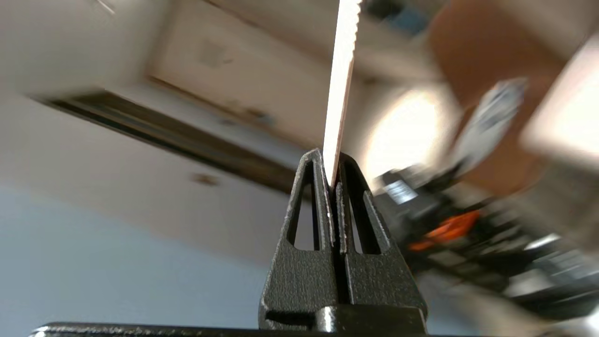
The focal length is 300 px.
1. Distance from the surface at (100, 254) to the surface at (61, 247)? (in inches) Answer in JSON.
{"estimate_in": 3.5}
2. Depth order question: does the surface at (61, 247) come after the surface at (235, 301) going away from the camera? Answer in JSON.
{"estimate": false}
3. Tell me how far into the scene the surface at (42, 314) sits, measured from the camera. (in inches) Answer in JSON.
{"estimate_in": 31.0}
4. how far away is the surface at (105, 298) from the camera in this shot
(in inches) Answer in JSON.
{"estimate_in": 32.3}
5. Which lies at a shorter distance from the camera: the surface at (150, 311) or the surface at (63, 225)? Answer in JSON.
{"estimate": "surface at (63, 225)"}
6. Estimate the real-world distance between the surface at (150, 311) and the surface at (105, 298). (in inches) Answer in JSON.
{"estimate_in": 5.0}
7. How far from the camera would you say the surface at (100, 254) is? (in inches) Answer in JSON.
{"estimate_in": 31.1}
